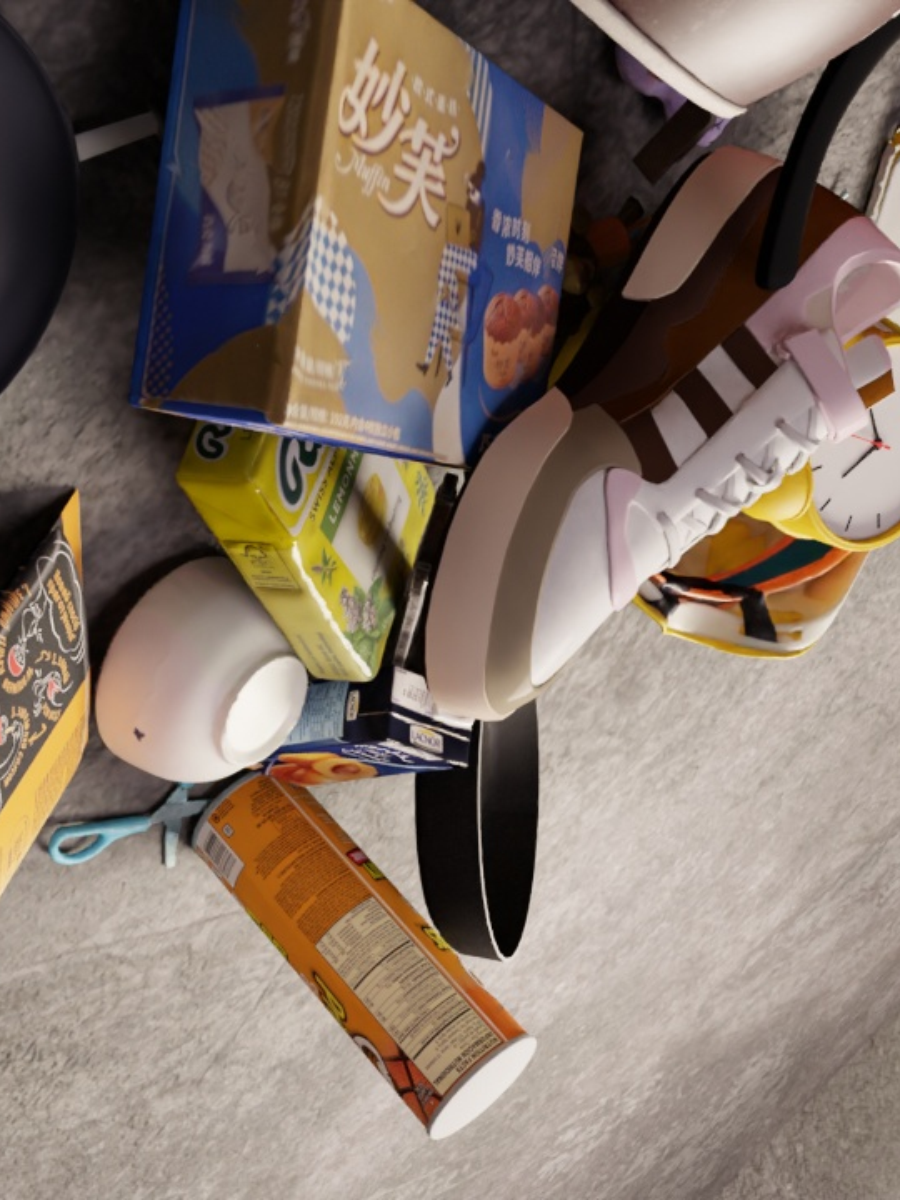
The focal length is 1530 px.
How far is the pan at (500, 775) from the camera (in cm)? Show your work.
Endpoints: (451, 478), (447, 939)
Actual size: about 26.4 cm
Apparent size = sqrt((451 - 447)^2 + (939 - 478)^2) = 461 px
Distance from the camera = focal length * actual size / apparent size = 1530 * 26.4 / 461 = 87.6 cm
